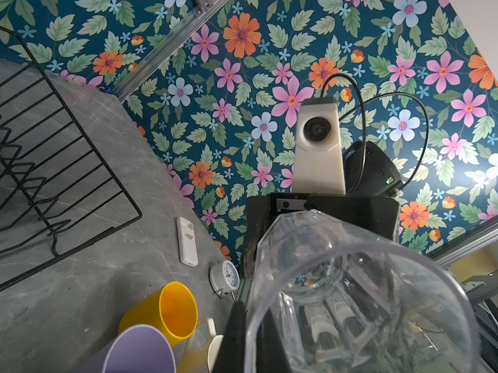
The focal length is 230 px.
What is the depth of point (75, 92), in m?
0.57
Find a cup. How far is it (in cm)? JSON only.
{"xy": [177, 319], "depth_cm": 37.7}
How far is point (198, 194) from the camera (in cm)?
82.1
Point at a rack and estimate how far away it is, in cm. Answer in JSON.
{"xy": [10, 208], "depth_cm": 32.1}
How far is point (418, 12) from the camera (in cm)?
63.5
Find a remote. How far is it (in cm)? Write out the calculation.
Pixel: (184, 225)
Opposite edges: (185, 218), (189, 265)
Apparent size = √((189 − 185)² + (265 − 218)²) = 47 px
Physical size ≈ 12.8 cm
Depth = focal length × physical size / apparent size = 230 × 12.8 / 47 = 62.6 cm
